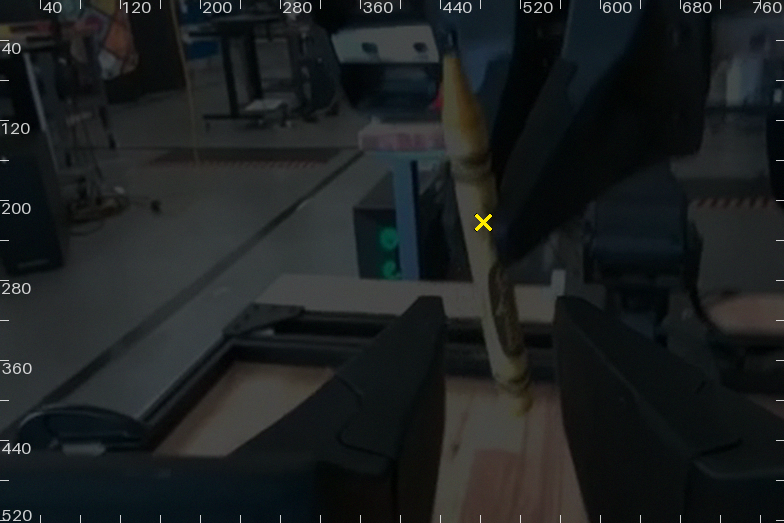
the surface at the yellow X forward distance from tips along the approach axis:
0.031 m
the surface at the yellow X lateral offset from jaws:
left 0.003 m
